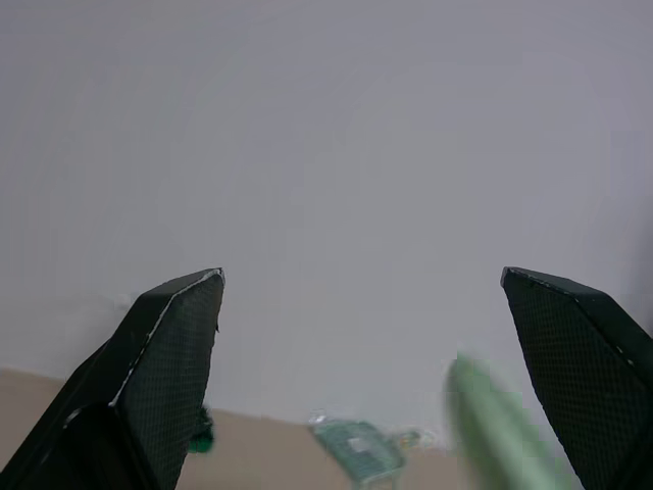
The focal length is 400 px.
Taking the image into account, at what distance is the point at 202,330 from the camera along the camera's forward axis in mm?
87

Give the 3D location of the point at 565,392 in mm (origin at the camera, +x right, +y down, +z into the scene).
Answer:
(46, 28, 76)

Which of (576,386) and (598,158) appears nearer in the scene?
(576,386)

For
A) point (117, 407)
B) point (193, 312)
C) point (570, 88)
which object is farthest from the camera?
point (570, 88)

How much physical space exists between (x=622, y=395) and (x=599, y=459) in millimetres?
14

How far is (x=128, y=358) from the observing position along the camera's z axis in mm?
61

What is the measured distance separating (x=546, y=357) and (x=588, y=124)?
0.89 metres

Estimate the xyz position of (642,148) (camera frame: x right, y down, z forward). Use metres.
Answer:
(0.643, -0.201, 0.806)

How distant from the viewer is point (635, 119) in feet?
2.62

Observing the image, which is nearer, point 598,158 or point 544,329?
point 544,329

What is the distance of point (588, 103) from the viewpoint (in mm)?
781

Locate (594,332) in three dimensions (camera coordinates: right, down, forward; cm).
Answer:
(4.6, 1.5, 6.8)

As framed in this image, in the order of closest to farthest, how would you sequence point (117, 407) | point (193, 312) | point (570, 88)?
point (117, 407) → point (193, 312) → point (570, 88)

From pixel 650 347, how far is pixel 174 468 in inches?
3.21

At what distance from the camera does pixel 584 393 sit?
0.07 meters

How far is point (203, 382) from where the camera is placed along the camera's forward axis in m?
0.09

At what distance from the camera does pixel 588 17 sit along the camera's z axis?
0.77m

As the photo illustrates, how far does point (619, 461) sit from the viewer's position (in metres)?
0.06

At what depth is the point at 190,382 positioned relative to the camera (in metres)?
0.08

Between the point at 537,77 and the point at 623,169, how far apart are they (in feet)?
0.87

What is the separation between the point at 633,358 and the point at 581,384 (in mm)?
13

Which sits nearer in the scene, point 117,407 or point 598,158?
point 117,407

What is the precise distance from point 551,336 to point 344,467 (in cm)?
65.7
